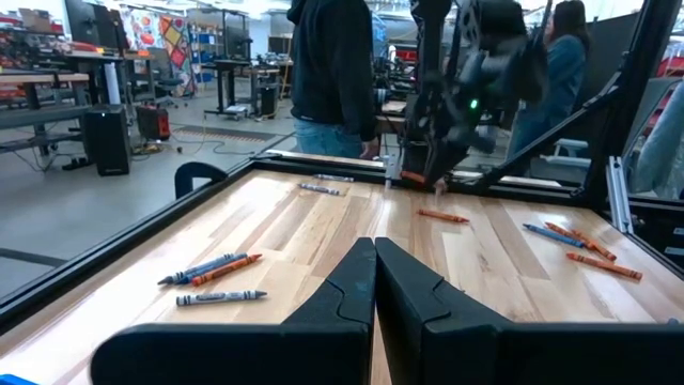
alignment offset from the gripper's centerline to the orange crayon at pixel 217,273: Left: 0.162 m and down: 0.171 m.
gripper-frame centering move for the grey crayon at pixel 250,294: Left: 0.113 m and down: 0.174 m.
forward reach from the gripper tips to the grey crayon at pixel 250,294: 0.220 m.
